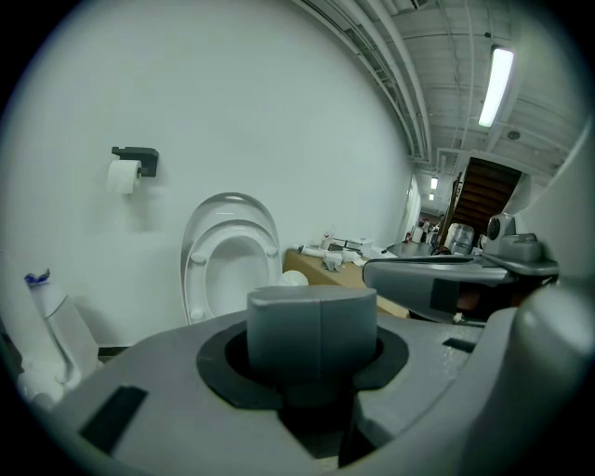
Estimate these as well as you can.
Operator: Report the depth value at the point at 338,253. Measure in m. No need to be exact. Answer in JSON.
Robot: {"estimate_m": 0.97}
Operator: Which has the larger depth value, the point at 359,317 or the point at 312,244? Answer in JSON.
Robot: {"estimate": "point at 312,244"}
Operator: What's the camera's distance to the point at 332,255? Measure in m. No need to be exact. Answer in JSON.
Robot: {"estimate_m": 0.89}
